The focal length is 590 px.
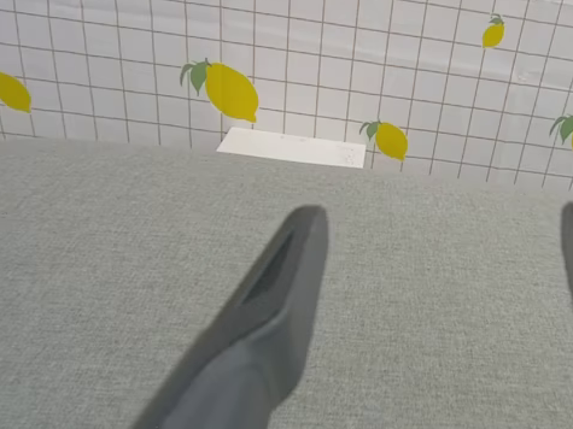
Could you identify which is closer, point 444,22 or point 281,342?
point 281,342

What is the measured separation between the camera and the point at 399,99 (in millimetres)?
920

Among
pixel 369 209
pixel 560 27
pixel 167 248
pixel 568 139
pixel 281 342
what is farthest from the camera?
pixel 568 139

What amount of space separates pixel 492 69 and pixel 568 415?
0.72 meters

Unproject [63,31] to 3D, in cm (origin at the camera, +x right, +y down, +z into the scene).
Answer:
(-32.9, -27.7, 96.0)

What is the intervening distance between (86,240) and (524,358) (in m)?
0.25

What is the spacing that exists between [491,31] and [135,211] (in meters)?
0.65

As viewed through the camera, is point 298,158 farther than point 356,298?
Yes

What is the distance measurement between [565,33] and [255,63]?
0.48 meters

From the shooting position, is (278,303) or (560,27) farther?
(560,27)

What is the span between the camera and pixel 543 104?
0.88 m

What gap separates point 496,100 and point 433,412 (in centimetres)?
74.0

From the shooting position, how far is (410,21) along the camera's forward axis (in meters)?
0.85

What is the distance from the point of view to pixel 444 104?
0.91m

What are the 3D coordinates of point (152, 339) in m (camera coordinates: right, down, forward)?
(-0.060, 0.057, 0.297)

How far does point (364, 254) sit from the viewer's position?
351 millimetres

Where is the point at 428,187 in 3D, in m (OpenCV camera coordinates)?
(0.105, -0.020, 0.431)

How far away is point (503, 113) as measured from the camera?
900 mm

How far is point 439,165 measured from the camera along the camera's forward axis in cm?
95.2

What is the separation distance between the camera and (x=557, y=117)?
2.905 ft

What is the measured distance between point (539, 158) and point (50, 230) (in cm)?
78.5

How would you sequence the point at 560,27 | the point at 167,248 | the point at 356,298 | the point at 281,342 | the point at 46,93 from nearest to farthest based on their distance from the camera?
1. the point at 281,342
2. the point at 356,298
3. the point at 167,248
4. the point at 560,27
5. the point at 46,93

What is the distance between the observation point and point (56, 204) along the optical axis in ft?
1.33
